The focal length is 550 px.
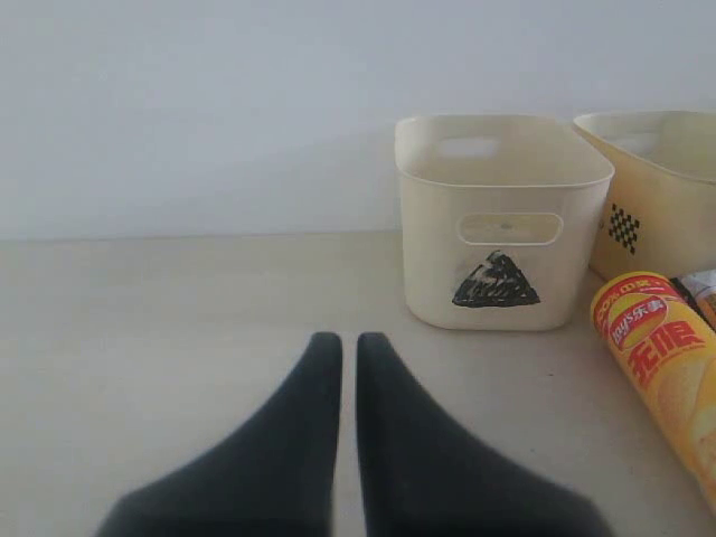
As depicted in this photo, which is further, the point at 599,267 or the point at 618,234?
the point at 599,267

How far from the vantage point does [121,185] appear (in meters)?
0.66

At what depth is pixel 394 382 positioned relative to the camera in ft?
0.30

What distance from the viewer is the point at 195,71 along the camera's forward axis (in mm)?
597

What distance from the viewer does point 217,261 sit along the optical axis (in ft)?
2.11

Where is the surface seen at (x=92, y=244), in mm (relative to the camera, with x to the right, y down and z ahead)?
(-330, 1, 699)

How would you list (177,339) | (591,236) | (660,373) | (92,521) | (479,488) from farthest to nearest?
(177,339) → (591,236) → (660,373) → (92,521) → (479,488)

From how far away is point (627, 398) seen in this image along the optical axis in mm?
412

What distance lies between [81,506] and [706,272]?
1.588 ft

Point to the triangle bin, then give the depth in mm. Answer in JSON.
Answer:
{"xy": [498, 224], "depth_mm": 454}

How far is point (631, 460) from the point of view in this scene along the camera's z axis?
1.178 feet

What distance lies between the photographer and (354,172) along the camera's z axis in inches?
25.90

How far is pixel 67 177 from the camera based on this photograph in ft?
2.16

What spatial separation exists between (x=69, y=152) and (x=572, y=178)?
0.55 meters

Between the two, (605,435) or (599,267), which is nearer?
(605,435)

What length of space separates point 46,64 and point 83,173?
126 millimetres

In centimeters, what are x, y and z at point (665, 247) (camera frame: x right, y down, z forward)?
(25.8, 0.3, 46.2)

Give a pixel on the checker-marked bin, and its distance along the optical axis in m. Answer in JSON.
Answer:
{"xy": [660, 190], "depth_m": 0.451}

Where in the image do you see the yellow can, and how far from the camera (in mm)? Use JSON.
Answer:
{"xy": [660, 348], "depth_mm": 370}

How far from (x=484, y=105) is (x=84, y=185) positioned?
0.48m
